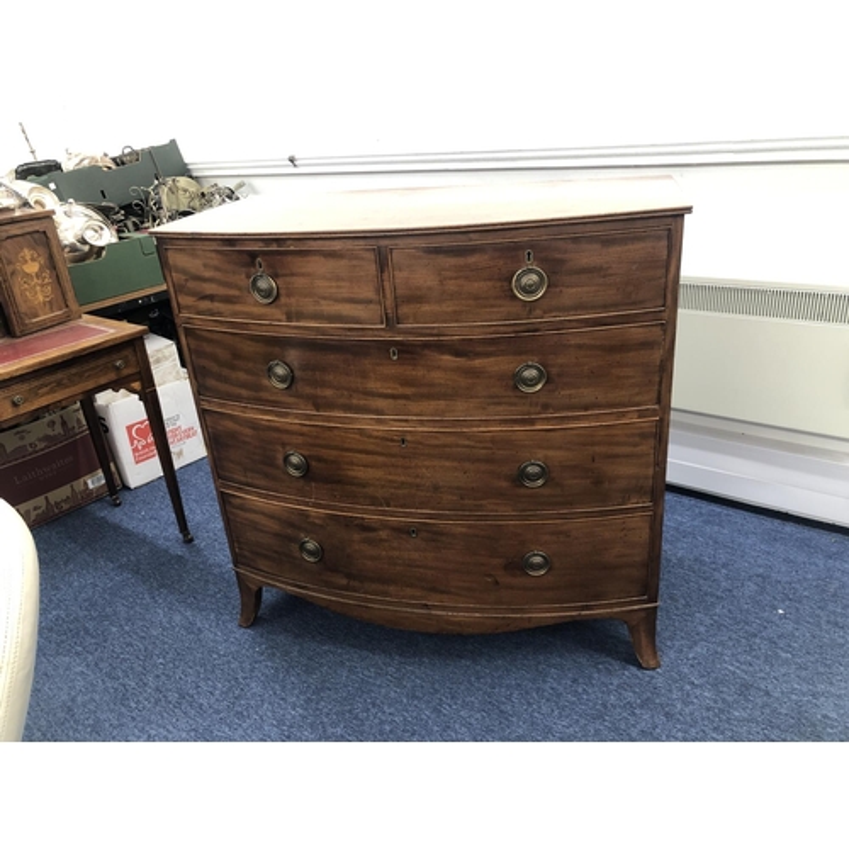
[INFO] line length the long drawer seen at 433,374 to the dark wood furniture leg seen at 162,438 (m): 1.14
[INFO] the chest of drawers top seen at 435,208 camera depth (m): 2.24
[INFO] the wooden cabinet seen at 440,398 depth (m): 2.18
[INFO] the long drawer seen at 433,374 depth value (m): 2.16
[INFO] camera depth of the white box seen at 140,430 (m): 3.41
